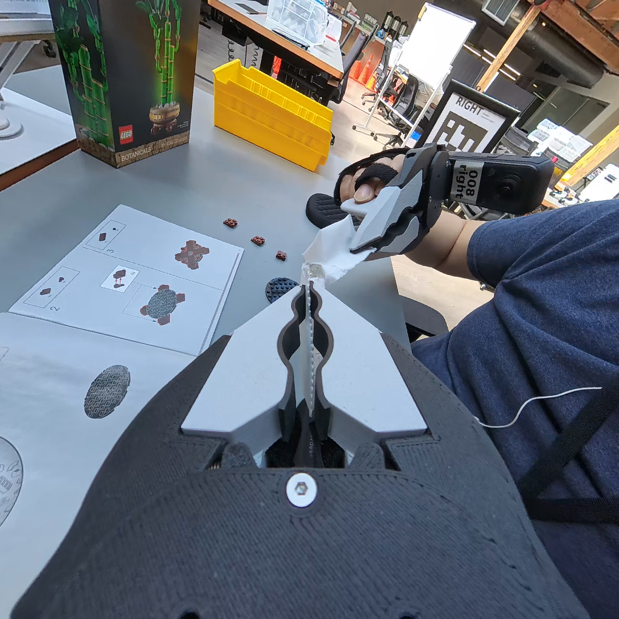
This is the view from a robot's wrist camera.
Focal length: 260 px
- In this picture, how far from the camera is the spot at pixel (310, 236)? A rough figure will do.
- 51 cm
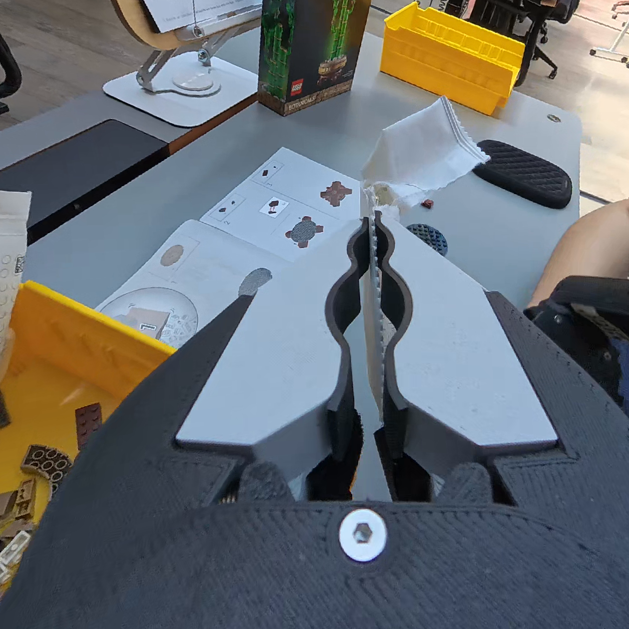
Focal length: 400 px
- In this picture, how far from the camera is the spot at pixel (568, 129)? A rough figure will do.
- 78 cm
